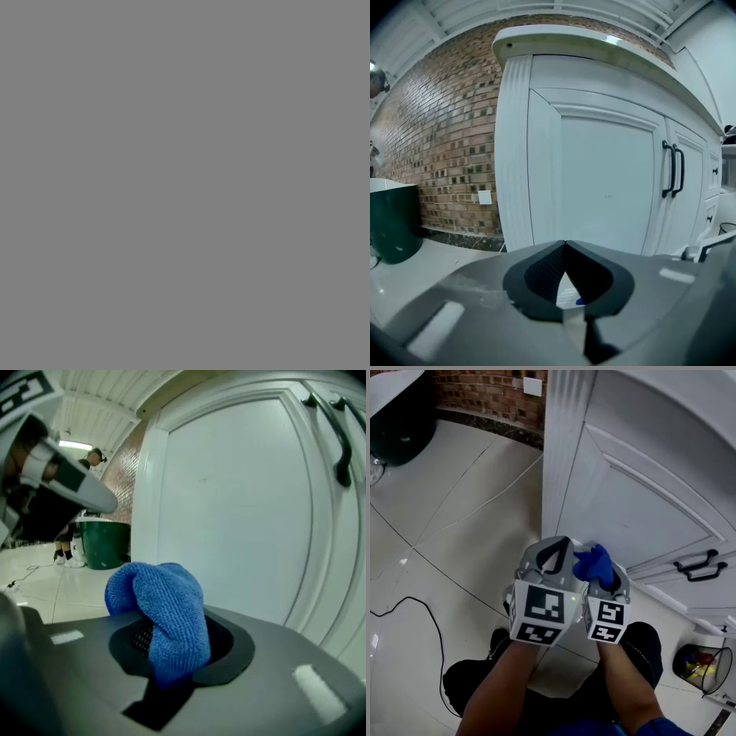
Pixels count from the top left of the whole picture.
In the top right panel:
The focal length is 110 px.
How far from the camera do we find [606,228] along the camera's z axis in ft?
0.560

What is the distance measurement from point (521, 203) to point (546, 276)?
0.105 metres

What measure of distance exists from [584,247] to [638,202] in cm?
16.0

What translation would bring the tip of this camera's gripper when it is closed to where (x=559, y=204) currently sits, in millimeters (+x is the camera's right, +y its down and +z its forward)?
(-7, -24, 52)

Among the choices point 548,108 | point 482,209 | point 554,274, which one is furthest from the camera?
point 482,209

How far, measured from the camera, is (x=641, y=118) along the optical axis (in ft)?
0.489

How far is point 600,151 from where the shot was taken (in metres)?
0.158

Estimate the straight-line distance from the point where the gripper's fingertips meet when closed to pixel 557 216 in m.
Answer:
0.054

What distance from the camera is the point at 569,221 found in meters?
0.166

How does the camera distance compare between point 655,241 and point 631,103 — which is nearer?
point 631,103

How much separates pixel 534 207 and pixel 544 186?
35 mm

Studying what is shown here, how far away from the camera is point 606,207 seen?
0.166 metres

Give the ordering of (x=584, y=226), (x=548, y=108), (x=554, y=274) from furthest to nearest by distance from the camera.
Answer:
(x=584, y=226), (x=548, y=108), (x=554, y=274)

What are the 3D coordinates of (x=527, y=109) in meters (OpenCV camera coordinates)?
(-0.039, -0.109, 0.143)

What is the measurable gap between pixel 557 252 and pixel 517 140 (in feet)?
0.482

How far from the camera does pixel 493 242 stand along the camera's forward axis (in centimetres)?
64.1

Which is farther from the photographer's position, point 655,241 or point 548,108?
point 655,241

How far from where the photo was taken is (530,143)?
5.81 inches

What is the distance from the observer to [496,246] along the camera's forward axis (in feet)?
2.111

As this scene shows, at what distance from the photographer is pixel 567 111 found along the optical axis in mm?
146

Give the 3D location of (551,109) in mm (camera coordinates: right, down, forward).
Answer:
(-4, -110, 144)

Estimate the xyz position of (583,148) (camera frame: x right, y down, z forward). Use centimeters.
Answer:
(4.6, -5.3, 15.6)

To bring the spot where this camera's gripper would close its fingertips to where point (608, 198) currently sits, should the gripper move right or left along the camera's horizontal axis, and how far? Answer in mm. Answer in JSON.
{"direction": "right", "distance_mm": 77}

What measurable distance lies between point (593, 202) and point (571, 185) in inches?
1.82

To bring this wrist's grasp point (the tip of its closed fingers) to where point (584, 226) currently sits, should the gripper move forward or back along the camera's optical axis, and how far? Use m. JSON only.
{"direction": "forward", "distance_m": 0.061}

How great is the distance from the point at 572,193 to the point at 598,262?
110 millimetres

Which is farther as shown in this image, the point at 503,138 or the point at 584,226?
the point at 584,226
